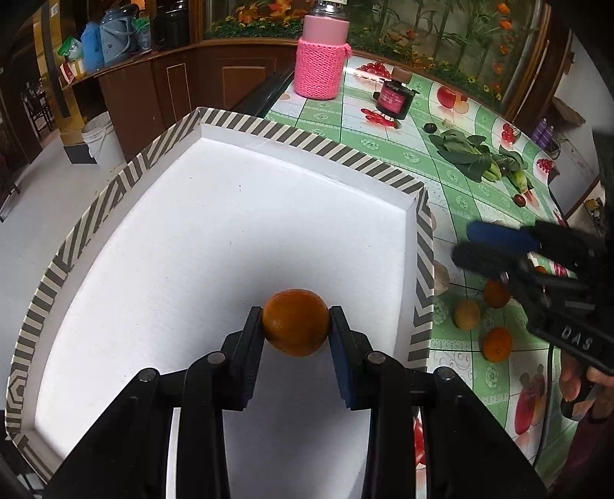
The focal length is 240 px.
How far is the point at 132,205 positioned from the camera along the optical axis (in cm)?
15.1

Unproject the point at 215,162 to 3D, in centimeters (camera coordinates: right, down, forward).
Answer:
(-7.3, -8.1, 19.4)

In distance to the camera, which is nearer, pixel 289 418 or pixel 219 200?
pixel 289 418

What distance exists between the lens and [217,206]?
0.562 ft

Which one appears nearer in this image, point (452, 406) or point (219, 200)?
point (452, 406)

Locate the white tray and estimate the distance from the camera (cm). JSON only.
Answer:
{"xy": [215, 215], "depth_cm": 16.7}

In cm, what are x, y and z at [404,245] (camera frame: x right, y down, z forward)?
(9.2, -0.5, 18.5)

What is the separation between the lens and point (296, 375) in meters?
0.122

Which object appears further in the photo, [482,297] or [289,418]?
[482,297]

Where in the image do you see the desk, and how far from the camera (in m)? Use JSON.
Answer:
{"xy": [453, 180], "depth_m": 0.259}

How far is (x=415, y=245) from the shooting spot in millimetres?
169

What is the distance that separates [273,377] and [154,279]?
0.097 metres

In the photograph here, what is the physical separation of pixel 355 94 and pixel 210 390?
48.5cm

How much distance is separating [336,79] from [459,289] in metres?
0.340

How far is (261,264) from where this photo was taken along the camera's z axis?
0.155 meters

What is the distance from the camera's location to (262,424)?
0.104 meters

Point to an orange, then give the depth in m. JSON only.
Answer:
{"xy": [296, 321], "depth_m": 0.102}

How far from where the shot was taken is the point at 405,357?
0.406 ft

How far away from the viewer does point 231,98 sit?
1070 mm

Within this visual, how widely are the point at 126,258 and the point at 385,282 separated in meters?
0.187
